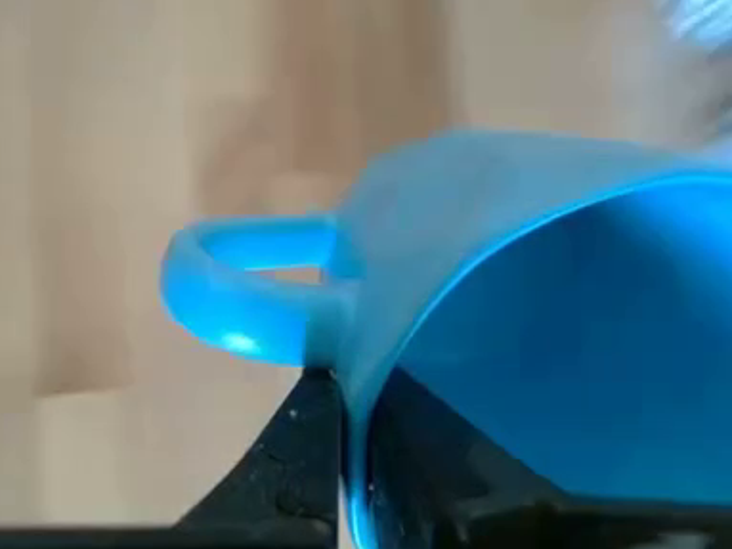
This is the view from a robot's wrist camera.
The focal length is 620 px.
lens-to-handle located at (x=236, y=284) distance - 110 mm.
estimated depth of the spot at (x=459, y=236) - 99 mm.
distance from camera to the spot at (x=585, y=437) - 151 mm.
farther from lens, the spot at (x=419, y=523) or the spot at (x=421, y=104) - The spot at (x=421, y=104).
